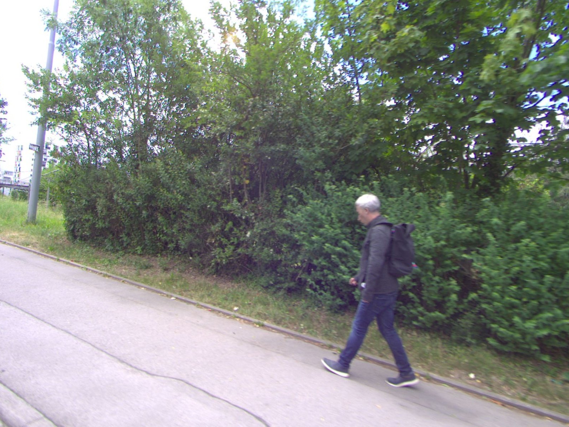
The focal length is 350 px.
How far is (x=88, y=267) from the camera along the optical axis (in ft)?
22.8

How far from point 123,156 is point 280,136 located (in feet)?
17.3

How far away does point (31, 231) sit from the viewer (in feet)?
31.8

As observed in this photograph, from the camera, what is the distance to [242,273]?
6856mm

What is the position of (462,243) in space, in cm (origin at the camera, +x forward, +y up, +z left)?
(460, -37, -227)

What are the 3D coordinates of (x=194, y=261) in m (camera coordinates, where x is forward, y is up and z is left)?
(7.20, -0.96, 1.88)

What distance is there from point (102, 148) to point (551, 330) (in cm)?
948

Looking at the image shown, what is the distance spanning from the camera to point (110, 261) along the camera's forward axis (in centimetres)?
742

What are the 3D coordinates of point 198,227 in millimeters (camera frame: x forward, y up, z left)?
(6735, -256, 1673)

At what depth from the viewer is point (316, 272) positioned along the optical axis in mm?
5955

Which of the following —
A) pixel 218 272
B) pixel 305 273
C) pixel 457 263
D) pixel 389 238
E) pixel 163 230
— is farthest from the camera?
pixel 163 230

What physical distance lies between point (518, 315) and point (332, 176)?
300 centimetres

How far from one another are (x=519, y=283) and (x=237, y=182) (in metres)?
4.41

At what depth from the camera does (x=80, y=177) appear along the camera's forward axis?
903cm

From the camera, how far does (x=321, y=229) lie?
5.40 m

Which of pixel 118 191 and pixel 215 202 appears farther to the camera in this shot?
pixel 118 191

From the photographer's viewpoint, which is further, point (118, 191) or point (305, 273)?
point (118, 191)

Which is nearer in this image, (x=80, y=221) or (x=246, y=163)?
(x=246, y=163)

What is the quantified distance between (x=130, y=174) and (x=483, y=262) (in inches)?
285

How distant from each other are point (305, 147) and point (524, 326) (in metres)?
4.10

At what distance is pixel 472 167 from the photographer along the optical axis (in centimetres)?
616

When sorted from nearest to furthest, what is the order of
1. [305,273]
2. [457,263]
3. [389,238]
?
[389,238] < [457,263] < [305,273]

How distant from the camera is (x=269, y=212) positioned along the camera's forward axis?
6.27 meters
